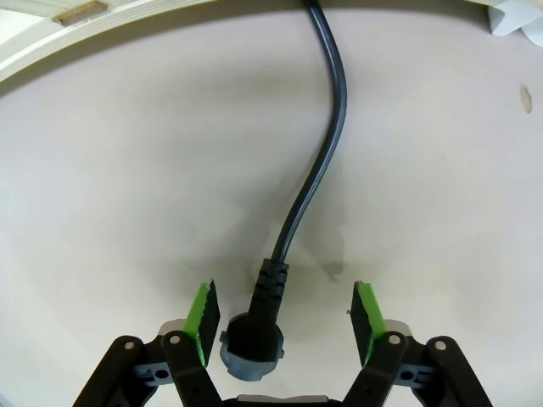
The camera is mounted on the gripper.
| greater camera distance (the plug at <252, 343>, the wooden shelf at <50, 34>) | the plug |
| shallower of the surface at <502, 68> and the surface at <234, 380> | the surface at <502, 68> |
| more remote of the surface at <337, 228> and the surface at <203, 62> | the surface at <337, 228> |
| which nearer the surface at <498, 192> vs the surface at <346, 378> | the surface at <498, 192> |
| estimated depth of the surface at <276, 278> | 14 centimetres |
